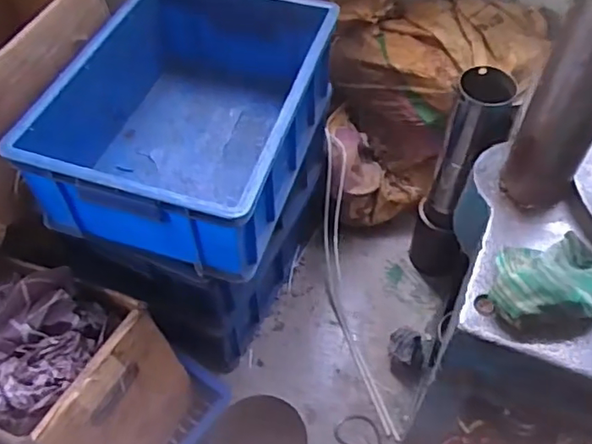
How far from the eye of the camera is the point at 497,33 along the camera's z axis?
102.2 cm

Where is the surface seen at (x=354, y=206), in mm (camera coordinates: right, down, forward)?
(106, -28, 1026)

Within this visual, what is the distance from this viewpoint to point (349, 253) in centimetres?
107.7

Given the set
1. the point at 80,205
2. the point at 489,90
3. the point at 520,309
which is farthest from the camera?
the point at 489,90

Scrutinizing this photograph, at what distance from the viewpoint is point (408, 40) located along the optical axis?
3.333ft

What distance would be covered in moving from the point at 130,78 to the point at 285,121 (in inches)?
12.07

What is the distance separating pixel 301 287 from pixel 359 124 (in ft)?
1.070

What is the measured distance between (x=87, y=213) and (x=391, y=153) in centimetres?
58.1

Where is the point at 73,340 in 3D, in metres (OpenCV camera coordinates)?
(-0.268, 0.142, 0.687)

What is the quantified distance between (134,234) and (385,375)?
1.577ft

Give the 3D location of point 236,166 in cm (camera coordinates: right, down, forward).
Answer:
(-8.8, -8.3, 84.0)

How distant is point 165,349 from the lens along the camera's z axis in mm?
725

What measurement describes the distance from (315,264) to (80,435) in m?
0.544

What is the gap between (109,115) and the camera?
2.679 ft

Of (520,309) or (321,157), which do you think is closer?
(520,309)

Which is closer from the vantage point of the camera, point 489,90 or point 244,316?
point 489,90

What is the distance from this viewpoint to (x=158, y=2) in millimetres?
872

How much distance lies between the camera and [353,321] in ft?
3.252

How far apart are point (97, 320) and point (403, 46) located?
67.9 cm

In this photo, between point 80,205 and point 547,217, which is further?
point 80,205

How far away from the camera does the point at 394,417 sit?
0.887 metres

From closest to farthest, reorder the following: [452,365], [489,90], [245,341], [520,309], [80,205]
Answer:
1. [520,309]
2. [452,365]
3. [80,205]
4. [489,90]
5. [245,341]

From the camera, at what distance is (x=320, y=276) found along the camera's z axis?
1061mm
